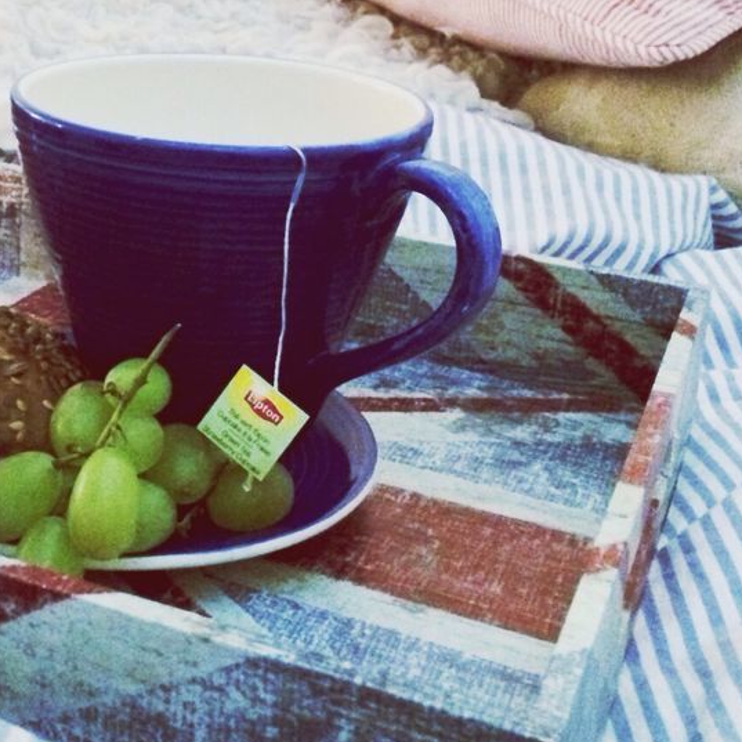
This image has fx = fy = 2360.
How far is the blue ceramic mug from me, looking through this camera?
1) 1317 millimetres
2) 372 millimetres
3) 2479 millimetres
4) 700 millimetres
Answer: 4
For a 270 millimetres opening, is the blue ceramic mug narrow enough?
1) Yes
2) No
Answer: 1
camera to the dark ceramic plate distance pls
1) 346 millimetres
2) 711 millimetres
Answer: 2
